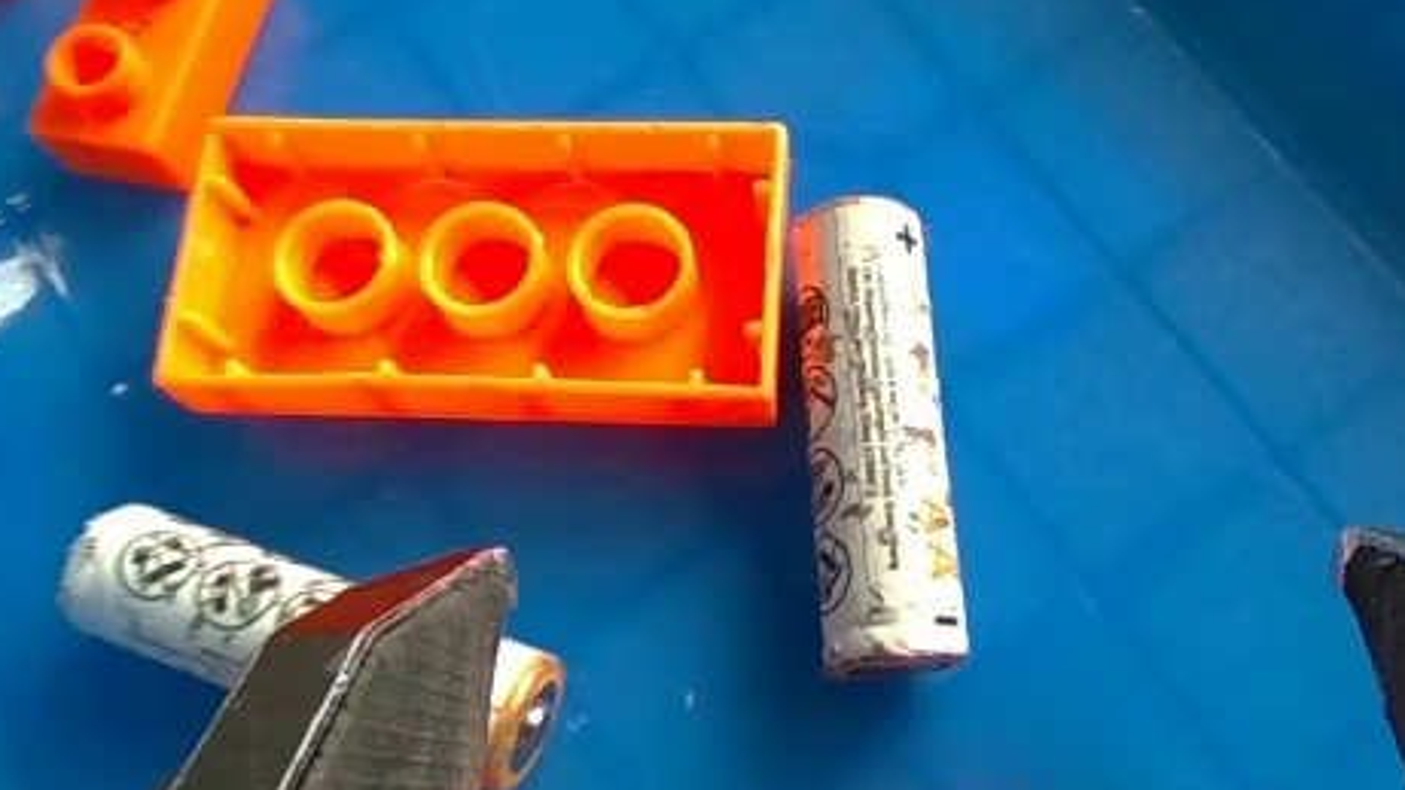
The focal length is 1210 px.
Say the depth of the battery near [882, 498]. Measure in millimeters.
The camera is 114mm from the battery near [882, 498].

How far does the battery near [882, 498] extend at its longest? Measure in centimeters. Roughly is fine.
I'd say 5cm.

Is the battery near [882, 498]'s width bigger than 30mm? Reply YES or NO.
NO.

